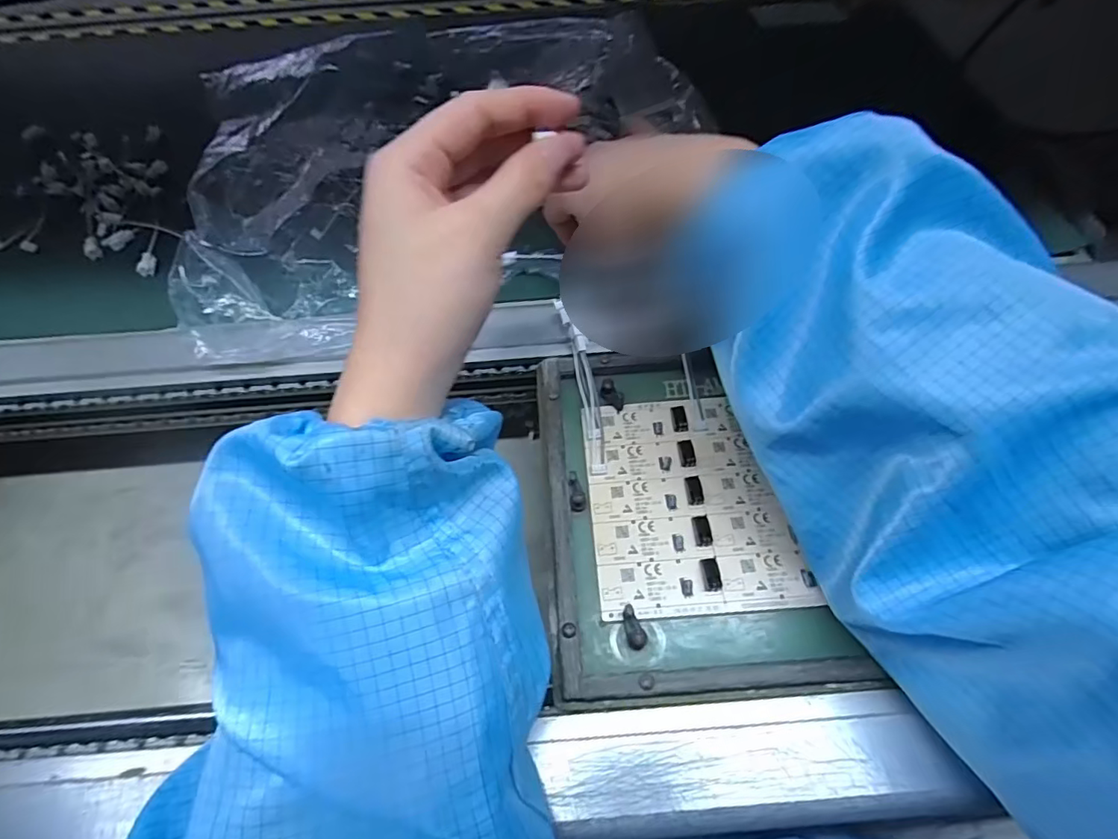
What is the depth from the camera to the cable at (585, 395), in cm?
33.6
